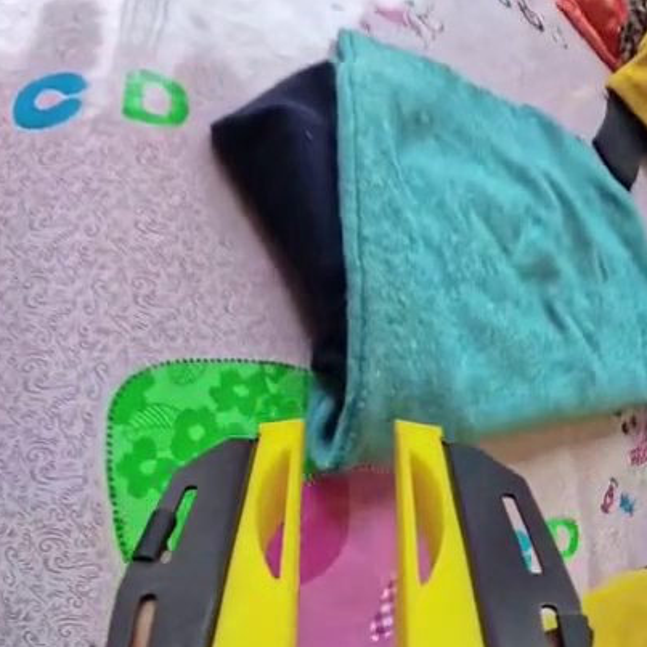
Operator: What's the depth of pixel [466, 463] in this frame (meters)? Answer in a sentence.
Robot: Pixel [466, 463] appears at a camera distance of 0.10m.
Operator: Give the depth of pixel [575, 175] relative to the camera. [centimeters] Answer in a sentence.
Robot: Pixel [575, 175] is at a depth of 41cm.
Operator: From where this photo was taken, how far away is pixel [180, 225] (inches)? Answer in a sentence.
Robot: Looking through the camera, pixel [180, 225] is about 9in away.
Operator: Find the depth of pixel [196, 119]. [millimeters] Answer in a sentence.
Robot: Pixel [196, 119] has a depth from the camera of 246mm.
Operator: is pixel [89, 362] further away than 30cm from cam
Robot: nope
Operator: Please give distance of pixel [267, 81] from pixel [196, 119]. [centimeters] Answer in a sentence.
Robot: The distance separating pixel [267, 81] and pixel [196, 119] is roughly 7cm.
